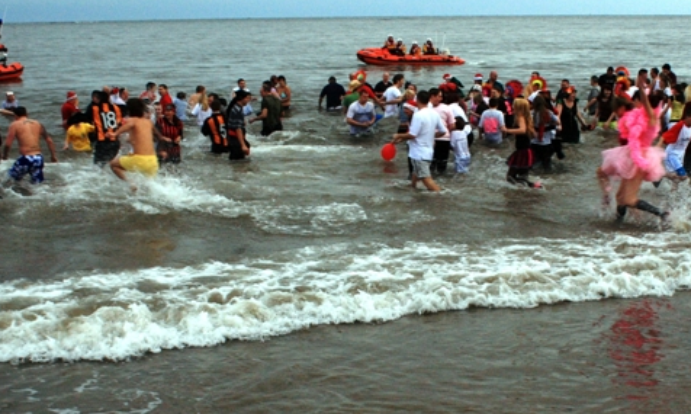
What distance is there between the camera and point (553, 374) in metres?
5.47

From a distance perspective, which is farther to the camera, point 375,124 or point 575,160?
point 375,124

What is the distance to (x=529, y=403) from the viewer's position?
505cm

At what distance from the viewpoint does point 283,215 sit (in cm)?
1020

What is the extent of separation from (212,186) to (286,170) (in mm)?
1929

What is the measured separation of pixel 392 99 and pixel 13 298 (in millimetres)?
12061

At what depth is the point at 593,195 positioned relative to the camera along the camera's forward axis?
37.7ft

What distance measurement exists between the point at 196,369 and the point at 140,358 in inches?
19.3

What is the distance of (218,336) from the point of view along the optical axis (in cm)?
614

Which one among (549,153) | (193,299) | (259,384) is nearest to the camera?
(259,384)

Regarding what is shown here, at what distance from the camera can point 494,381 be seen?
5.36 metres

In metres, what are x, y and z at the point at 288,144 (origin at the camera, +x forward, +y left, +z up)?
(16.95, 1.19, 1.29)

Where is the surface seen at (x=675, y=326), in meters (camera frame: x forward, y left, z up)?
(6.44, -2.54, -0.92)

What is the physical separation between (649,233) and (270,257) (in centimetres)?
426

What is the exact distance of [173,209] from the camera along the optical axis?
10.3 m

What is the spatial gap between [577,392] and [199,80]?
33.8 meters

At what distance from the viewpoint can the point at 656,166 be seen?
29.4 feet

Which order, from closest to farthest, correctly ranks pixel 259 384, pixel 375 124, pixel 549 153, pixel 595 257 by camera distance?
1. pixel 259 384
2. pixel 595 257
3. pixel 549 153
4. pixel 375 124

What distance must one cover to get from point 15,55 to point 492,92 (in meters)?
57.9

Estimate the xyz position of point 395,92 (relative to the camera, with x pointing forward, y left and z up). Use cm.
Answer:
(1797, -109, 251)

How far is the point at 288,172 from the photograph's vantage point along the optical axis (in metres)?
13.5

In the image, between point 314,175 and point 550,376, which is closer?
point 550,376
